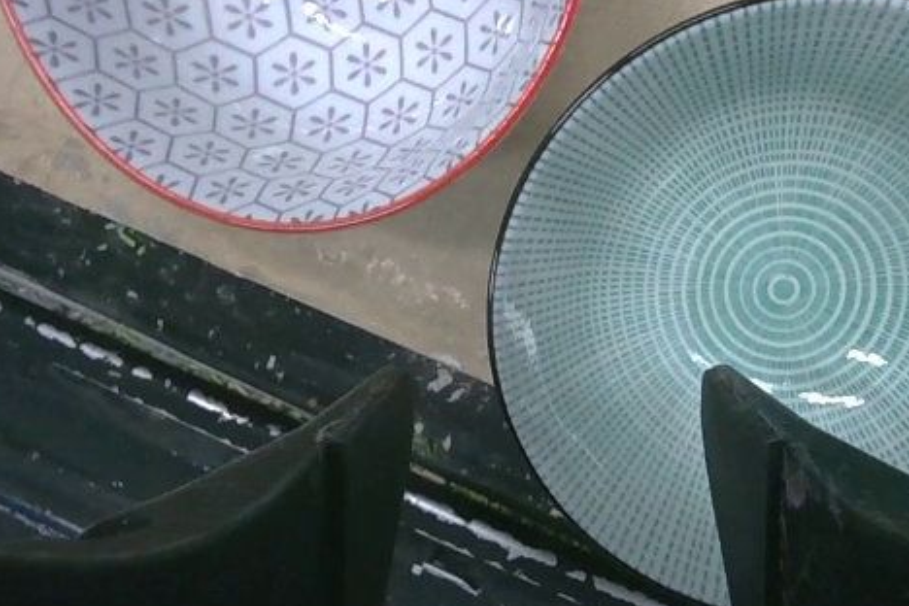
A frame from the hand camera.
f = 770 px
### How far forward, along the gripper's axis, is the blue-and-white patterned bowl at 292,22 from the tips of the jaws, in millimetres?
In the gripper's forward direction, the gap from the tips to the blue-and-white patterned bowl at 292,22 measures 79 millimetres.

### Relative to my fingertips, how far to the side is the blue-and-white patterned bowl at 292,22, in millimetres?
The lateral shift required before the jaws line up with the blue-and-white patterned bowl at 292,22 is 61 millimetres left.

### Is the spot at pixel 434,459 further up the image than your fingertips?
No.

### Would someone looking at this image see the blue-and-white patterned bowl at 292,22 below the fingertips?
No.

